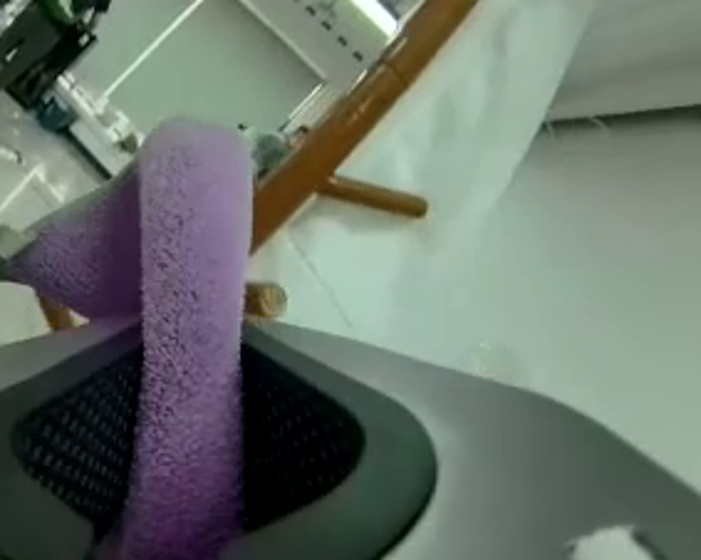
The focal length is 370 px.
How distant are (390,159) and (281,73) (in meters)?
3.889

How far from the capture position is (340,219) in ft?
0.915

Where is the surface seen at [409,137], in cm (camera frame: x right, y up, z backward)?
(5.0, 10.4, -28.6)

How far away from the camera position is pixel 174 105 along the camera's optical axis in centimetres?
325.6

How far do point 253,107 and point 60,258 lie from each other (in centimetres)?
398.1

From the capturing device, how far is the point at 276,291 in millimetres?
181

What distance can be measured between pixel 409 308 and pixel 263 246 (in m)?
0.122

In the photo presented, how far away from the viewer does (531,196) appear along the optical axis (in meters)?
2.202

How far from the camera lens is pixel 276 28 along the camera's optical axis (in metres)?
3.235

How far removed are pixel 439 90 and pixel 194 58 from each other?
3.878 m

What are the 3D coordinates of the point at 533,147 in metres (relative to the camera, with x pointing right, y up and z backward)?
(1.211, 0.745, -2.389)

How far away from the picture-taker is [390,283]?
30.0cm

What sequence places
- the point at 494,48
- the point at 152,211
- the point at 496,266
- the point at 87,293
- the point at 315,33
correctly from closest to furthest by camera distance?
the point at 152,211 → the point at 87,293 → the point at 494,48 → the point at 496,266 → the point at 315,33

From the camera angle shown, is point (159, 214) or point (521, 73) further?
point (521, 73)

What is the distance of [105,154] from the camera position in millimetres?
3031

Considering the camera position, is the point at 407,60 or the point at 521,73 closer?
the point at 407,60

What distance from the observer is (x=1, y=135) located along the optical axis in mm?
1721

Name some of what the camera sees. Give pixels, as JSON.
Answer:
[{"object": "purple cloth", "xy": [174, 358]}]
